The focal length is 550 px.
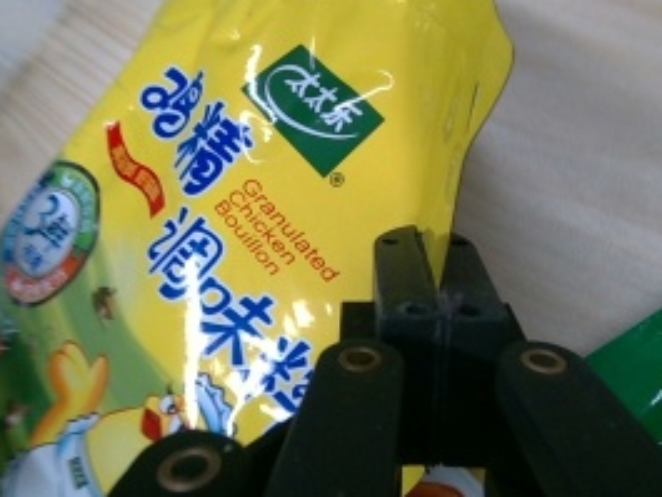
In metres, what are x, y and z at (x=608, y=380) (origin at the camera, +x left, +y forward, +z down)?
(-0.064, 0.122, 0.031)

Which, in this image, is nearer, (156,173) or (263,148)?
(263,148)

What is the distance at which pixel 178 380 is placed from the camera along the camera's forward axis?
0.125 m

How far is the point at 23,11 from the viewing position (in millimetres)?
215

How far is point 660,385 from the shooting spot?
4.58 inches

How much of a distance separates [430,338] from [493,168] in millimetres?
90

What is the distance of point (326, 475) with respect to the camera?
0.052 metres

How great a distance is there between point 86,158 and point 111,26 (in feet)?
0.322

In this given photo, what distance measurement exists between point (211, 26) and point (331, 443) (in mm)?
113

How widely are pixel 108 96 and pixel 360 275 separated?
4.17 inches

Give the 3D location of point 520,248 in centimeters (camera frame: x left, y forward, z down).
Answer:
(-5.1, 14.2, 0.0)

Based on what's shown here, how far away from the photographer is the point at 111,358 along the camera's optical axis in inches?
5.43

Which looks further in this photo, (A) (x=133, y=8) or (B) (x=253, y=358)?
(A) (x=133, y=8)

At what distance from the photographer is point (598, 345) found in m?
0.130

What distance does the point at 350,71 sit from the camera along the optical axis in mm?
108

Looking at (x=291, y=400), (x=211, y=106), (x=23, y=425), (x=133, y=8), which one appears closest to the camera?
(x=291, y=400)

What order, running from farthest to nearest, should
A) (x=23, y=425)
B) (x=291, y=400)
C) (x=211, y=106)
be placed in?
(x=23, y=425) > (x=211, y=106) > (x=291, y=400)

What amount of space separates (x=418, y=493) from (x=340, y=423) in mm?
86

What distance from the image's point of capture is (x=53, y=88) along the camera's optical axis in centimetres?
22.4

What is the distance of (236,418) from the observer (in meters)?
0.099

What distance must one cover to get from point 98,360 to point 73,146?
0.209ft

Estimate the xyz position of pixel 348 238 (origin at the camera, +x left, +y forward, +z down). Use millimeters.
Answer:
(-3, 97, -2)

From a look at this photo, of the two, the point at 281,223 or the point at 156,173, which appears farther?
the point at 156,173
